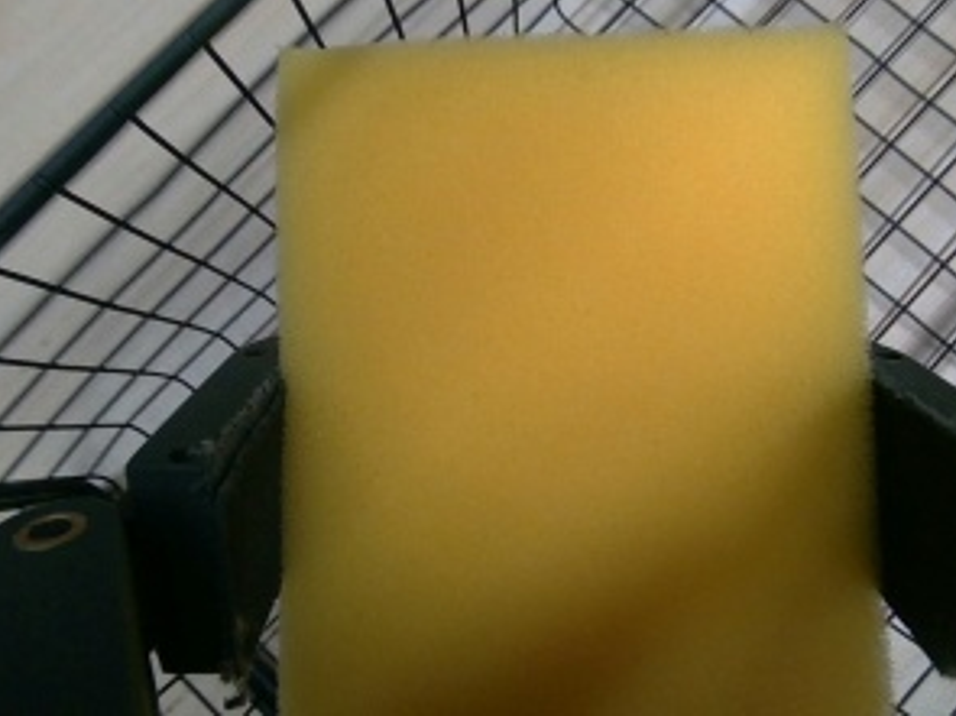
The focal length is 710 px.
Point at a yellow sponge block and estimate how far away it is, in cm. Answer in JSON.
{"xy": [578, 481], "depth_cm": 8.0}
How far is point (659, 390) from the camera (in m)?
0.080
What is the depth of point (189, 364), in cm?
15.4
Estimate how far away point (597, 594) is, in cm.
7.9
